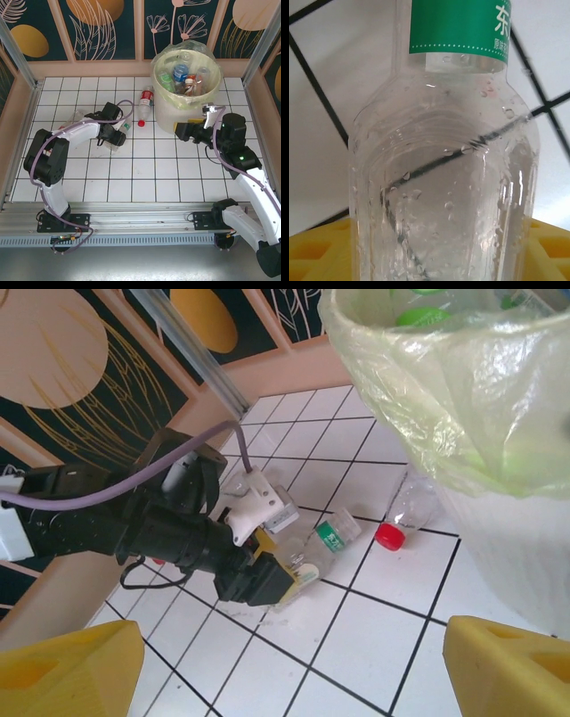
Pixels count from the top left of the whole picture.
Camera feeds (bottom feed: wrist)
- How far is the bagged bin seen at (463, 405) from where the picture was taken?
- 118 millimetres
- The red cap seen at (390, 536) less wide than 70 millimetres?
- yep
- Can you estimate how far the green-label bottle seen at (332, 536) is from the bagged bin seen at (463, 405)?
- 334 millimetres
